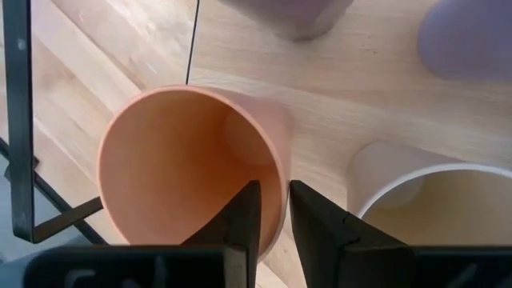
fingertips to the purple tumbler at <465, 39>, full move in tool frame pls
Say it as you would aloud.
Right: thirteen centimetres, up: six centimetres, forward: nine centimetres.

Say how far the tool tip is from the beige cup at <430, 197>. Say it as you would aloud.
Fourteen centimetres.

